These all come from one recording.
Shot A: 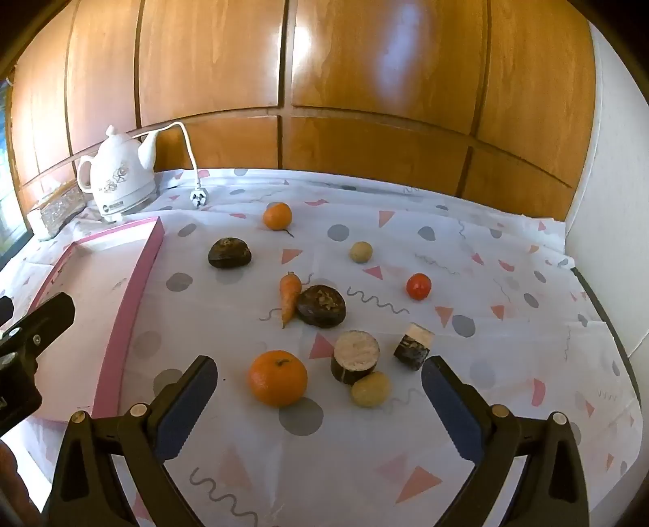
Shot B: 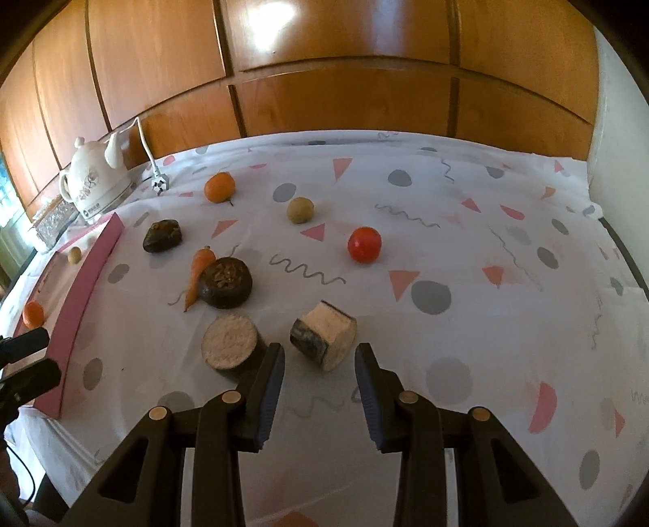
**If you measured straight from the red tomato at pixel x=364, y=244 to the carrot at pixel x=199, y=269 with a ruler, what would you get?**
131 millimetres or so.

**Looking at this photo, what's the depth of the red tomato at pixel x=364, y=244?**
It's 179 millimetres away.

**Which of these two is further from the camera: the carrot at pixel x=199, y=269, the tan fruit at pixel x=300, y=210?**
The farther one is the tan fruit.

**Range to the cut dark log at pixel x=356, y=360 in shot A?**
I'd estimate 166 millimetres.

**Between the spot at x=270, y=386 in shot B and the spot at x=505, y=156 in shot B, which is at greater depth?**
It's the spot at x=505, y=156 in shot B.

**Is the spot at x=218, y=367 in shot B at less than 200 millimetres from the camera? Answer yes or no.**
Yes.

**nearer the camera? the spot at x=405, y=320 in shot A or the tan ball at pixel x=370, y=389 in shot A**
The tan ball at pixel x=370, y=389 in shot A is in front.

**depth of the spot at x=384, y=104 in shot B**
Maybe 331 millimetres.

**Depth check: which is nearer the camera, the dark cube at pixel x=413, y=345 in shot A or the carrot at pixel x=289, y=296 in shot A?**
The dark cube is in front.

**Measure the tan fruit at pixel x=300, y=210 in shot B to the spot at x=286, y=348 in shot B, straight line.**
It's about 134 millimetres.

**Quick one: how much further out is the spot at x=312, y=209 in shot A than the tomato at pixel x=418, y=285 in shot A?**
It's 109 millimetres farther away.

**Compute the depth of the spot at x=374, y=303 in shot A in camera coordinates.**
Somewhere near 245 millimetres.

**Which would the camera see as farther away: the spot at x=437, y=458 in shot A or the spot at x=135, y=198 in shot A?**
The spot at x=135, y=198 in shot A is deeper.

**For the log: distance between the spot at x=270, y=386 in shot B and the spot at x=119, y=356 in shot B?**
About 151 millimetres.

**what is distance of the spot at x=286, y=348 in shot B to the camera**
Approximately 148 millimetres.

